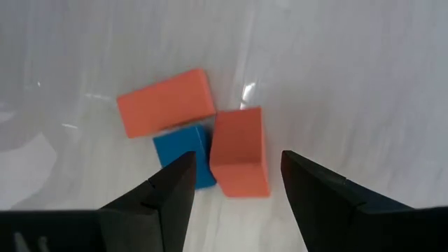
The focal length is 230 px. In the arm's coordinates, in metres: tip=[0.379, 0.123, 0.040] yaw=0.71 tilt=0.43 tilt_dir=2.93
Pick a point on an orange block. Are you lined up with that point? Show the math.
Orange block: at (239, 161)
Going straight down, the gripper lands at: (247, 162)
Error right in the picture ~ -0.004 m
Error up in the picture ~ 0.000 m
Picture right, in the arm's axes = (cos(yaw), sin(yaw)) = (cos(0.71), sin(0.71)) = (0.758, 0.652)
Picture up, in the arm's axes = (-sin(yaw), cos(yaw)) = (-0.652, 0.758)
Move = error right * picture right + error up * picture up = -0.004 * (0.758, 0.652) + 0.000 * (-0.652, 0.758) = (-0.003, -0.003) m
Target = tip + move = (0.379, 0.123) + (-0.003, -0.003) = (0.376, 0.120) m
Distance to move = sqrt((-0.003)**2 + (-0.003)**2) = 0.004 m
Lined up (within 0.02 m)? 0.004 < 0.02, so yes
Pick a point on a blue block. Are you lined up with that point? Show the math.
Blue block: at (180, 143)
Going straight down, the gripper lands at: (247, 162)
Error right in the picture ~ -0.038 m
Error up in the picture ~ 0.008 m
Picture right, in the arm's axes = (cos(yaw), sin(yaw)) = (cos(0.71), sin(0.71)) = (0.758, 0.652)
Picture up, in the arm's axes = (-sin(yaw), cos(yaw)) = (-0.652, 0.758)
Move = error right * picture right + error up * picture up = -0.038 * (0.758, 0.652) + 0.008 * (-0.652, 0.758) = (-0.034, -0.019) m
Target = tip + move = (0.379, 0.123) + (-0.034, -0.019) = (0.345, 0.104) m
Distance to move = sqrt((-0.034)**2 + (-0.019)**2) = 0.039 m
Lined up (within 0.02 m)? 0.039 >= 0.02, so no
